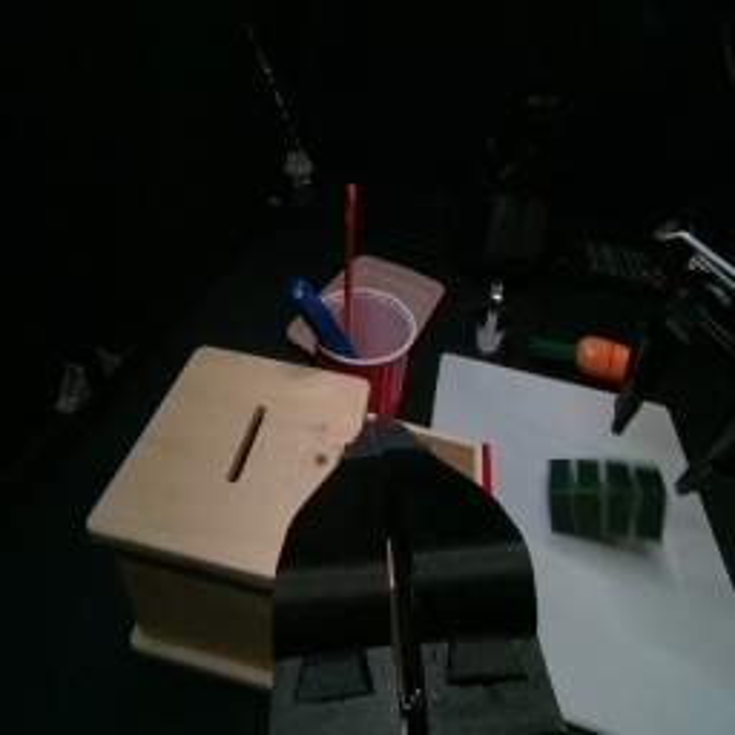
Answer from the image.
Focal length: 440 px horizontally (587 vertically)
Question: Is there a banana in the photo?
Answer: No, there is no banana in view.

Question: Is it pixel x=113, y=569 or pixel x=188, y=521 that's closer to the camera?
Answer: Pixel x=188, y=521.

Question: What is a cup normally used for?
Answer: A cup is normally used for holding drinks.

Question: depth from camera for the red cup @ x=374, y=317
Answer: 16.9 inches.

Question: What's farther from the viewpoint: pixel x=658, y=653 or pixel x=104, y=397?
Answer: Pixel x=104, y=397.

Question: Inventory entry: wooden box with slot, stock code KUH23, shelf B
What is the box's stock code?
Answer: KUH23

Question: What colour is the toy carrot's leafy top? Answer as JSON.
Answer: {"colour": "green"}

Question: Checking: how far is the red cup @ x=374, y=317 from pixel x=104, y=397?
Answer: 11.2 inches.

